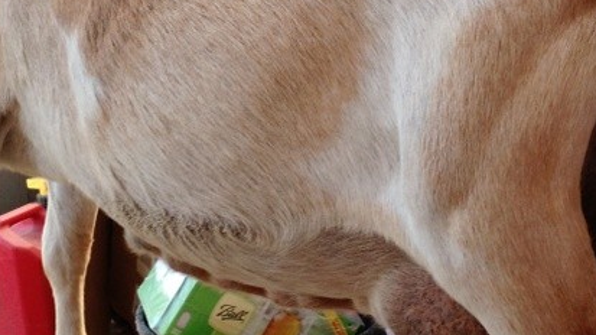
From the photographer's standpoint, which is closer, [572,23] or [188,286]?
[572,23]

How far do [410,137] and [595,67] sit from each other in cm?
31

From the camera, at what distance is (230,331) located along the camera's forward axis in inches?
144

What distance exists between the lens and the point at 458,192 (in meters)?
1.65

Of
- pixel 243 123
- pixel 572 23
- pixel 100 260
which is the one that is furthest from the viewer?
pixel 100 260

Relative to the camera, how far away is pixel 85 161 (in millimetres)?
2250

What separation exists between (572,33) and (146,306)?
2.58m

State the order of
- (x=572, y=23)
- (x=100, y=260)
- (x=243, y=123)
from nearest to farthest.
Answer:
(x=572, y=23)
(x=243, y=123)
(x=100, y=260)

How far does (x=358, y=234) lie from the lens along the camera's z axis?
1939mm

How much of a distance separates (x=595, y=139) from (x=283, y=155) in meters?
0.55

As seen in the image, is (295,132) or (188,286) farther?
(188,286)

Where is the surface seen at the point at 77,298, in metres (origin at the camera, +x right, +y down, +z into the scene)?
(-0.62, 0.36, 3.09)

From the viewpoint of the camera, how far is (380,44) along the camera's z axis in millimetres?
1728

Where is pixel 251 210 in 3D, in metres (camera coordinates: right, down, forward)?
(-0.08, 0.08, 1.98)

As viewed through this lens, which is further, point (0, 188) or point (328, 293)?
point (0, 188)

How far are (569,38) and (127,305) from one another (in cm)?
344

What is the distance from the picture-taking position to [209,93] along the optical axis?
1.92 m

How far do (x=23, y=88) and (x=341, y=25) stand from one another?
0.92 meters

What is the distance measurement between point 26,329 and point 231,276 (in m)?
2.16

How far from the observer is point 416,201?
1709 mm

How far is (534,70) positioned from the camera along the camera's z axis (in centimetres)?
159

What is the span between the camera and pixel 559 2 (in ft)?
5.17

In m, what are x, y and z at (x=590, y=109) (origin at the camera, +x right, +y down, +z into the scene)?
(0.46, -0.09, 1.61)
